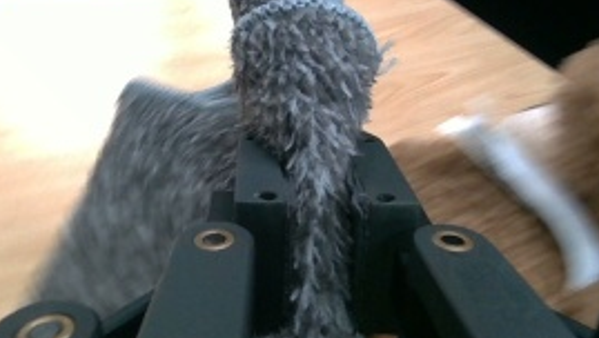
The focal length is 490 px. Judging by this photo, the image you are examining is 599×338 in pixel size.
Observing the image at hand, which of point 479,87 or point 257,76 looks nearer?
point 257,76

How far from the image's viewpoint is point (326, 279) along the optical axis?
0.087m

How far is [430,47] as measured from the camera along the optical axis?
1.744 feet

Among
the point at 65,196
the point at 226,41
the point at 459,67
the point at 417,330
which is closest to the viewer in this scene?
the point at 417,330

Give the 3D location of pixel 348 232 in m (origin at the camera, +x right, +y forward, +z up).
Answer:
(0.009, 0.091, -0.012)

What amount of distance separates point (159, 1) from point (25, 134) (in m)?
0.213

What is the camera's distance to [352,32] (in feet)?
0.350

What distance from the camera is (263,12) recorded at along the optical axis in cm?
10.6

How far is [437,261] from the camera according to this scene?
71mm

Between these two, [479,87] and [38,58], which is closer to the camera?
[38,58]

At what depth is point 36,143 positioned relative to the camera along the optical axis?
29.2 centimetres

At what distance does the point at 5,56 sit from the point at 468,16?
523 millimetres

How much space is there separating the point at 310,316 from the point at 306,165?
0.028 metres

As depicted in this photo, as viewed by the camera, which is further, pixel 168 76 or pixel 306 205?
pixel 168 76

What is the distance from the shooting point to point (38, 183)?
27.2 cm

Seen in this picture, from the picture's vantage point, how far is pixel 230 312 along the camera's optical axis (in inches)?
2.35

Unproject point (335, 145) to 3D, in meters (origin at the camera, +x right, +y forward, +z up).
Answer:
(0.007, 0.098, 0.005)

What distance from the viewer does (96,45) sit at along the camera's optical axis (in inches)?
14.95

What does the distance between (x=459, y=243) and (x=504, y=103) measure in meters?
0.449

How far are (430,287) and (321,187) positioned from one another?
0.031m

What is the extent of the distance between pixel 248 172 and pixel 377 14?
506 mm

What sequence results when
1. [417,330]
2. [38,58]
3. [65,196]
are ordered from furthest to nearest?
[38,58] > [65,196] > [417,330]

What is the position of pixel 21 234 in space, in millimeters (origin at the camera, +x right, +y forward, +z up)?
(-146, 246, -35)
